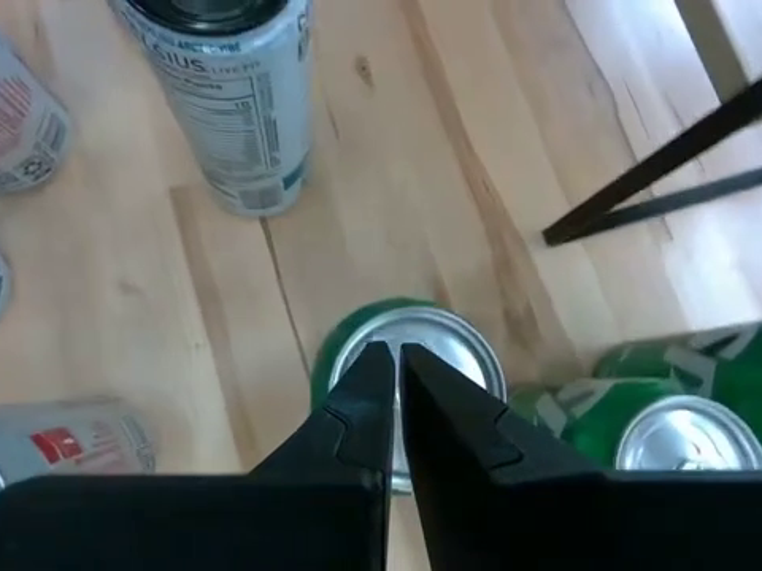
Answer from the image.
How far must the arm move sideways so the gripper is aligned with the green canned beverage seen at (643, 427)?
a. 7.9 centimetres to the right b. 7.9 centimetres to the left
a. 7.9 centimetres to the right
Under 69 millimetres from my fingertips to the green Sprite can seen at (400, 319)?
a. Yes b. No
a. Yes
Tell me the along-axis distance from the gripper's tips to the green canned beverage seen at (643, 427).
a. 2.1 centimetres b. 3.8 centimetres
b. 3.8 centimetres
